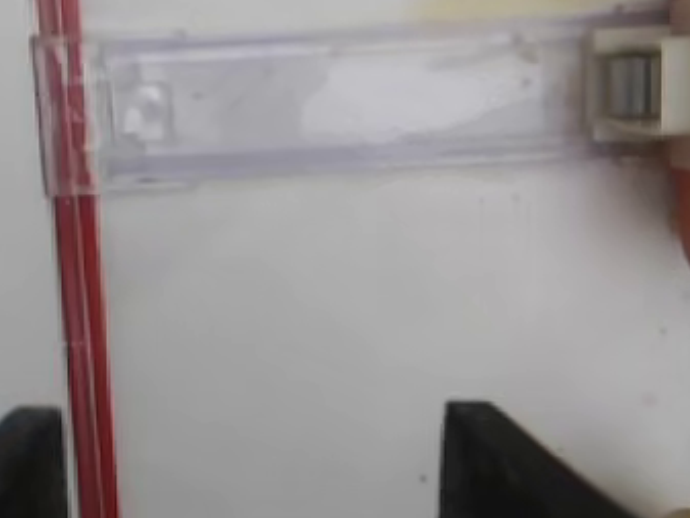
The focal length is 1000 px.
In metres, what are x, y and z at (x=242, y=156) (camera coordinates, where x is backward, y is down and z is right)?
(-0.250, -0.026, -0.026)

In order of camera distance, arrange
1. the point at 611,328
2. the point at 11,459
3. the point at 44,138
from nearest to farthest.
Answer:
the point at 11,459 → the point at 44,138 → the point at 611,328

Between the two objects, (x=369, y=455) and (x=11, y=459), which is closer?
(x=11, y=459)

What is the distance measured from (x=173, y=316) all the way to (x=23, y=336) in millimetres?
39

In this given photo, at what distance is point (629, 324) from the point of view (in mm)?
267

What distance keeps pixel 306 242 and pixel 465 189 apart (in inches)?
1.67

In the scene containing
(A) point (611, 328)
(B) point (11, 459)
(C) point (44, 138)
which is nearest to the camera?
(B) point (11, 459)

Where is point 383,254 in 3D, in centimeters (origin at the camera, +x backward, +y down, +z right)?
(-25.8, -0.1, 1.0)

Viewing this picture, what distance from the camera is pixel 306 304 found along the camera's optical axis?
0.259 m

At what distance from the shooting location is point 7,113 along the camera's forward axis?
24.3 centimetres

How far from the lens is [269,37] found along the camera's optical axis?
24.6 cm

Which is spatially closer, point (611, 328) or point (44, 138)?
point (44, 138)

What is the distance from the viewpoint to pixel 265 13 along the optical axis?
0.244 metres

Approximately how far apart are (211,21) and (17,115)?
0.177ft

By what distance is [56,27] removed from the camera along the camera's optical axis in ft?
0.789

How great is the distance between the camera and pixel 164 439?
0.862 ft

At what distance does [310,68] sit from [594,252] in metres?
0.086

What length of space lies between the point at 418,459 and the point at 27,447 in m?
0.179

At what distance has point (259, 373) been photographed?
0.858ft

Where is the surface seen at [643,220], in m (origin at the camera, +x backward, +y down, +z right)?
(-0.262, -0.010, 0.075)

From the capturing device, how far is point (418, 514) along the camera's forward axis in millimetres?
272

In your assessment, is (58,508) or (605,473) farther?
(605,473)

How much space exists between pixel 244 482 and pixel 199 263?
6.1 centimetres
